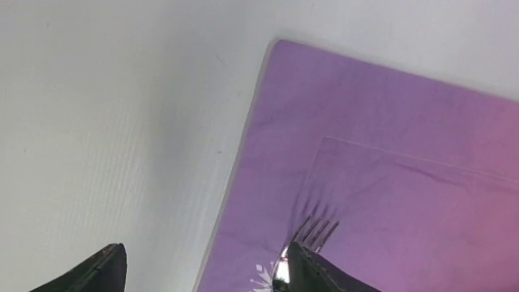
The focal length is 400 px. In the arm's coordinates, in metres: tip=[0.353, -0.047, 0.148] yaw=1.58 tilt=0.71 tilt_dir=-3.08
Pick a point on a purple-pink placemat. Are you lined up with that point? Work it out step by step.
Purple-pink placemat: pixel (415, 158)
Spot straight below the gripper: (217, 199)
Offset right in the picture ≈ 0.129 m
Offset up in the picture ≈ 0.028 m
Picture right, in the arm's axes = (cos(yaw), sin(yaw)) = (cos(1.58), sin(1.58)) = (-0.009, 1.000)
Picture up, in the arm's axes = (-sin(yaw), cos(yaw)) = (-1.000, -0.009)
Move = offset right · picture right + offset up · picture up = 0.129 · (-0.009, 1.000) + 0.028 · (-1.000, -0.009) = (-0.029, 0.129) m
New position = tip + move = (0.353, -0.047) + (-0.029, 0.129) = (0.324, 0.082) m
Length of the move = √((-0.029)² + 0.129²) = 0.132 m
Lined up (within 0.02 m)? 0.132 ≥ 0.02, so no
